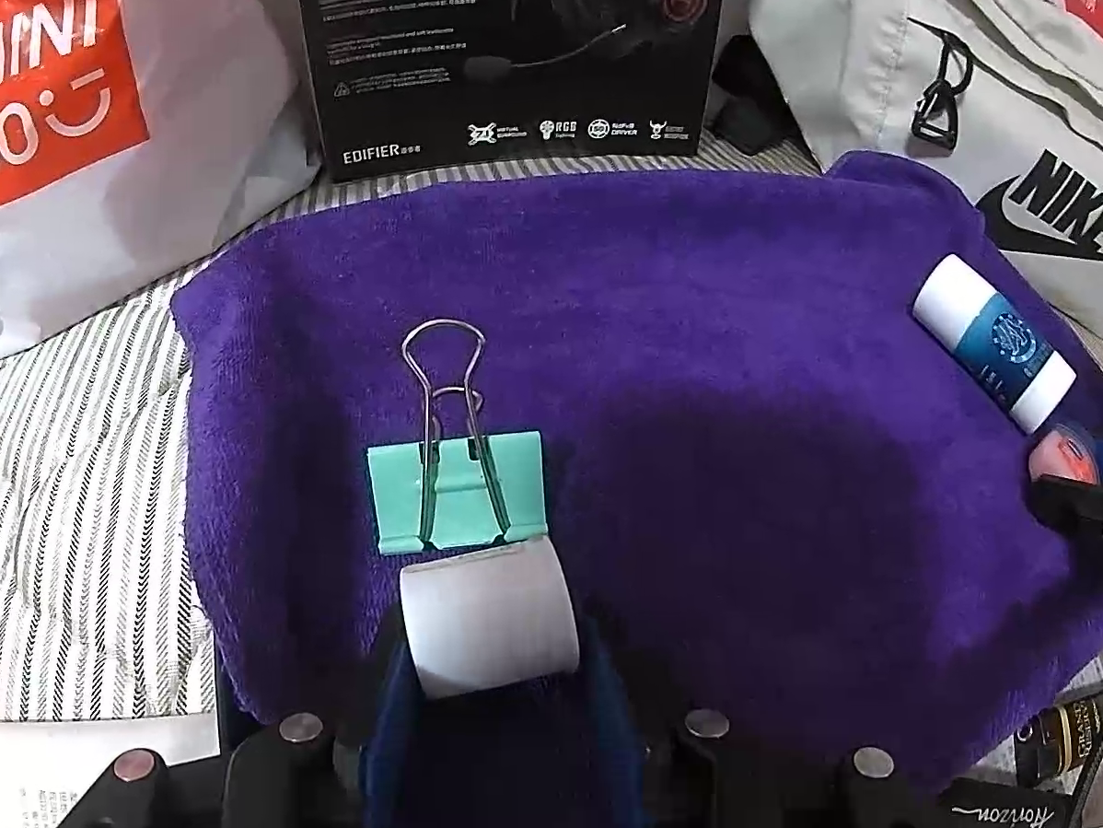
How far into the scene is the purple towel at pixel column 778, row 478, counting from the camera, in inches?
Roughly 5.8 inches

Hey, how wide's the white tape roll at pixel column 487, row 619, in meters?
Roughly 0.031 meters

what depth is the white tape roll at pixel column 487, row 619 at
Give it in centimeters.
Roughly 10.2 centimeters

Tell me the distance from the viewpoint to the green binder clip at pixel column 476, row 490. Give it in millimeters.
Roughly 133 millimeters

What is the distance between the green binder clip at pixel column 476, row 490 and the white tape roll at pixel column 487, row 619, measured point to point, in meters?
Roughly 0.038 meters

